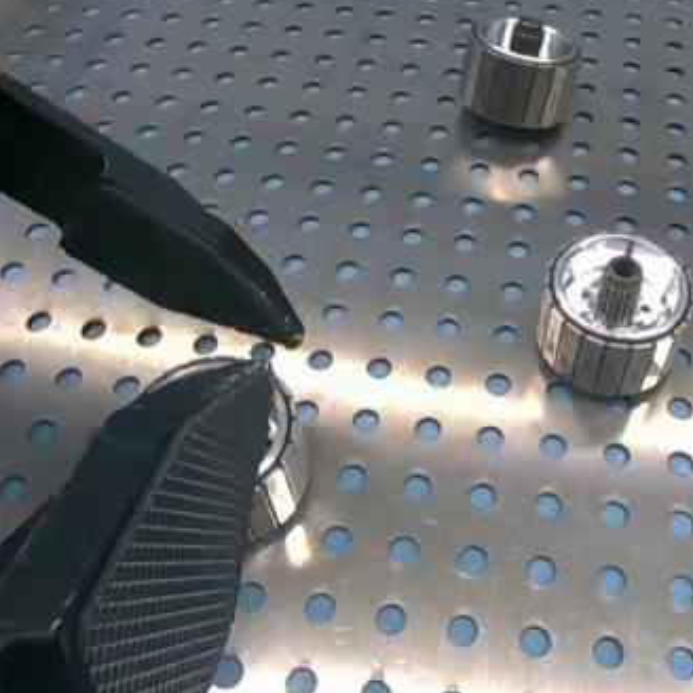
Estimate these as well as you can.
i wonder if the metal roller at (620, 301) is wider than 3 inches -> no
